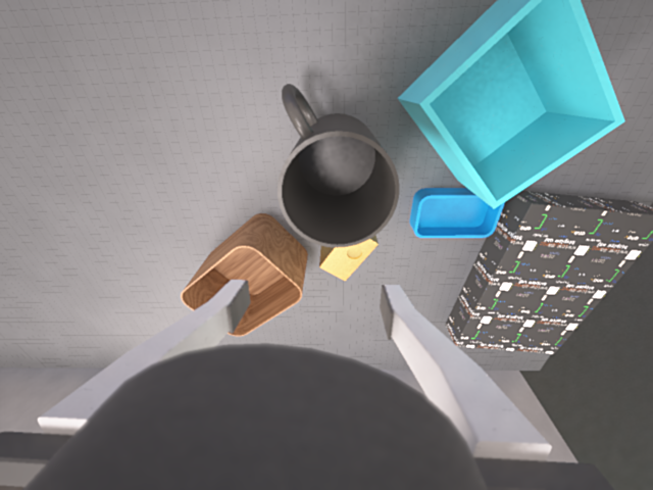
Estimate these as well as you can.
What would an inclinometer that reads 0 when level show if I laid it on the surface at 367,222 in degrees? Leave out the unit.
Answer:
90
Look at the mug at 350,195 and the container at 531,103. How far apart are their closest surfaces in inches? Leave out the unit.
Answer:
1.5
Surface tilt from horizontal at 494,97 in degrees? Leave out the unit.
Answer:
0
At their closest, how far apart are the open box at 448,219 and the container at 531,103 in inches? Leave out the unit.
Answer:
0.3
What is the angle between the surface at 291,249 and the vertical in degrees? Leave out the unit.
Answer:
0
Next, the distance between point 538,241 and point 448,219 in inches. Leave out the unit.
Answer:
3.7
